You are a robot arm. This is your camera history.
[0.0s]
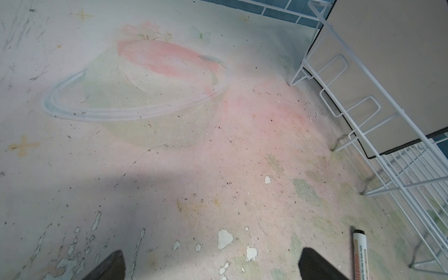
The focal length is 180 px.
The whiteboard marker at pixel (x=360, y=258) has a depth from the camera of 24 cm.
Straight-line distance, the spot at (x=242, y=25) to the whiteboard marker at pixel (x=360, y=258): 46 cm.
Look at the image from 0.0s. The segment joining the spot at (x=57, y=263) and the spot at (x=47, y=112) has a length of 15 cm.
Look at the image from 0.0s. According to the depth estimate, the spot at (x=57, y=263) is 14 cm from the camera.
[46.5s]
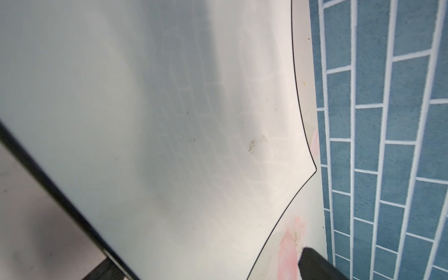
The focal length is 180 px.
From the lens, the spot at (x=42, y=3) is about 8 cm away.
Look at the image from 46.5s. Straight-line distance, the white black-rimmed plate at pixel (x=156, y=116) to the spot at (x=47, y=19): 6 cm.
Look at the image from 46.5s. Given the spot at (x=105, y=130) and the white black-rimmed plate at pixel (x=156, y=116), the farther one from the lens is the white black-rimmed plate at pixel (x=156, y=116).
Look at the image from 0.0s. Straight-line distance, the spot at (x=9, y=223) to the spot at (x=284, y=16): 67 cm.
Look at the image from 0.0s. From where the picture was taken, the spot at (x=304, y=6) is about 54 cm away.
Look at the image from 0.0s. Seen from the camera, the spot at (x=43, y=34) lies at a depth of 24 cm.
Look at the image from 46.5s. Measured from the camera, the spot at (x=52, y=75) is 8 cm away.
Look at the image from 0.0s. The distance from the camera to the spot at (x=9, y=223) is 14 cm.
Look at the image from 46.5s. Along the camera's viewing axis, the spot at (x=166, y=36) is 12 cm out.
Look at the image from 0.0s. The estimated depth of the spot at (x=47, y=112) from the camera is 19 cm.
